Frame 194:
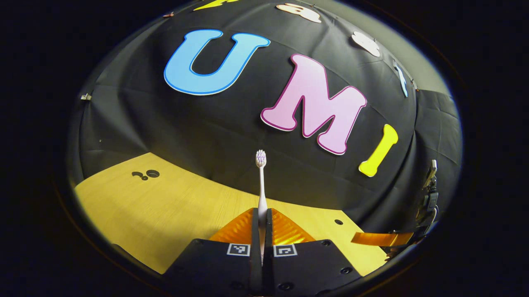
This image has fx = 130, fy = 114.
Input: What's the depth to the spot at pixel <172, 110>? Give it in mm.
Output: 355 mm or so.
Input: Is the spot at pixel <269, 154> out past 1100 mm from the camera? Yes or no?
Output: No
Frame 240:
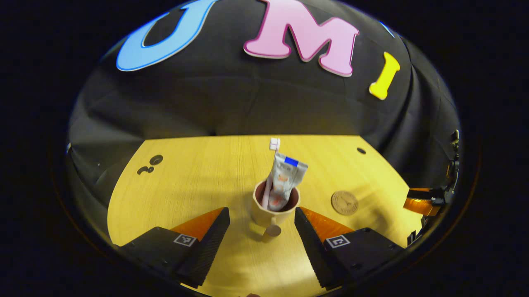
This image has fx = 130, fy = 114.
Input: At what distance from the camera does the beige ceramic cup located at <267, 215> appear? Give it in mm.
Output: 176 mm from the camera.
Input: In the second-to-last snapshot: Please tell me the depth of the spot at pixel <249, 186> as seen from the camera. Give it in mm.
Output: Estimated at 504 mm.
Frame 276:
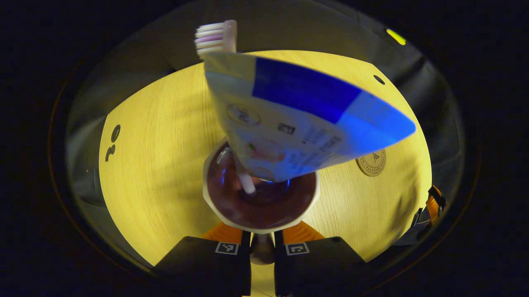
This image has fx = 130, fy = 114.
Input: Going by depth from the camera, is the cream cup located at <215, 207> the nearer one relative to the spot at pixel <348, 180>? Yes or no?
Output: Yes
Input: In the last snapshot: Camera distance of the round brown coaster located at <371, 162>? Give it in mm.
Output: The round brown coaster located at <371, 162> sits about 191 mm away.
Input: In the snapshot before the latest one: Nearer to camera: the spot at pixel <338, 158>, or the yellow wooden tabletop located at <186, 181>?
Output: Should be the yellow wooden tabletop located at <186, 181>.
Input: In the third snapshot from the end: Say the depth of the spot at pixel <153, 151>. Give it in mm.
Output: Depth: 437 mm.
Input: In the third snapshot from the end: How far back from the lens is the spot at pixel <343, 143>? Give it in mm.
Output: I'd say 423 mm.
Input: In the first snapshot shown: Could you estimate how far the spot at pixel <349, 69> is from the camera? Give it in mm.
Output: Roughly 310 mm.
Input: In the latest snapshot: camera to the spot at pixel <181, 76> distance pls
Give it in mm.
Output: The spot at pixel <181, 76> sits about 230 mm away.
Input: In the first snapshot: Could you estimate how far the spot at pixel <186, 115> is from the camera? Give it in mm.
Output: Looks like 367 mm.
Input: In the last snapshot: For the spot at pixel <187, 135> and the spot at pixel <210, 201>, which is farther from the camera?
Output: The spot at pixel <187, 135> lies farther out.
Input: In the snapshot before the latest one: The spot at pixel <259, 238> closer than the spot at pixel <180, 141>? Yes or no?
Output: Yes
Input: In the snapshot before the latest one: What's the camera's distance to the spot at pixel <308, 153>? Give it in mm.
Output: Approximately 450 mm.
